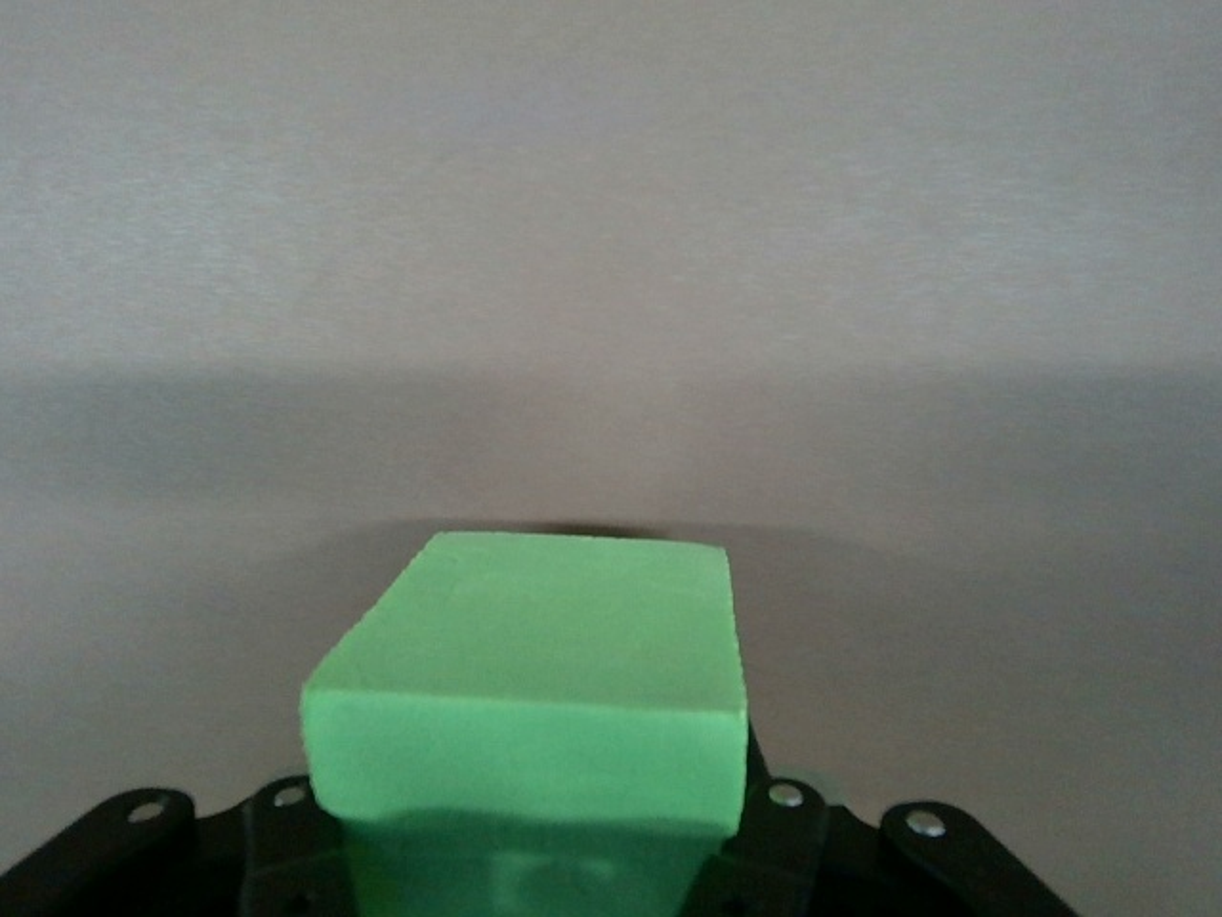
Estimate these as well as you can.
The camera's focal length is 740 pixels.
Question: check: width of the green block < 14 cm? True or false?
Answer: True

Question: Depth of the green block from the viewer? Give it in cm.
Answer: 10.0

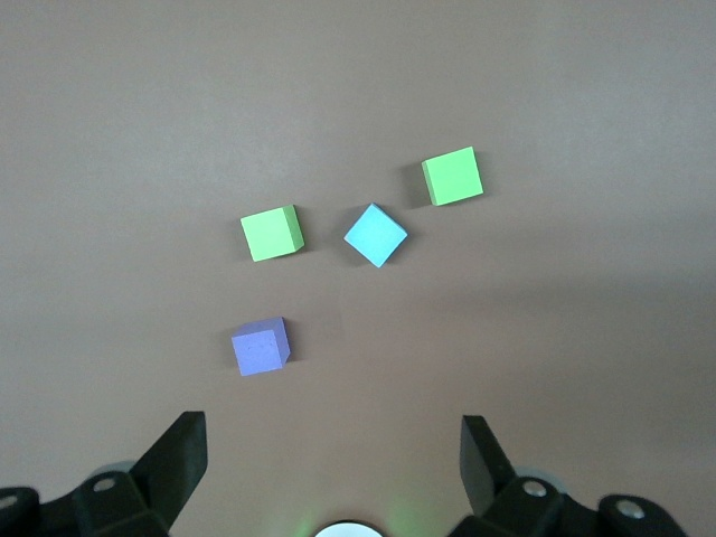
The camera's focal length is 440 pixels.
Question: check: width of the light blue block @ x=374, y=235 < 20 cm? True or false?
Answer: True

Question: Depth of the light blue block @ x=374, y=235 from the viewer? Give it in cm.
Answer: 56.8

